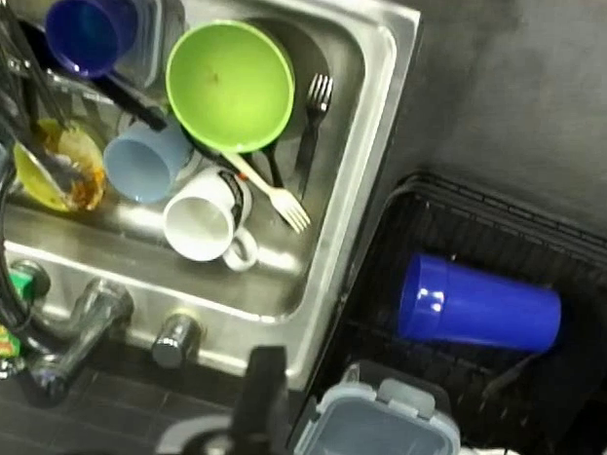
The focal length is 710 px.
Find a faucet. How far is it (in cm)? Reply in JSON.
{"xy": [59, 341], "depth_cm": 82.8}
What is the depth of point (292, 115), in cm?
80.9
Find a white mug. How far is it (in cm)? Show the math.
Pixel: (207, 212)
Opposite edges: (200, 172), (214, 259)
Size in the image = sqrt((214 - 200)^2 + (259 - 172)^2) = 88 px
Physical size: about 10.5 cm
Depth = focal length * physical size / size in the image = 710 * 10.5 / 88 = 84.7 cm
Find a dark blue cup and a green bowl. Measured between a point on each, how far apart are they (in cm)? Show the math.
Dark blue cup: pixel (471, 307), depth: about 73.9 cm
Green bowl: pixel (228, 68), depth: about 81.0 cm
Offset across the image: about 37.7 cm
Depth offset = 81.0 - 73.9 = 7.1 cm
Distance = sqrt(offset across the image^2 + depth offset^2) = sqrt(37.7^2 + 7.1^2) = 38.4 cm
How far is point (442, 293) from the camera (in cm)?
72.9
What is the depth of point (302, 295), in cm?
86.6
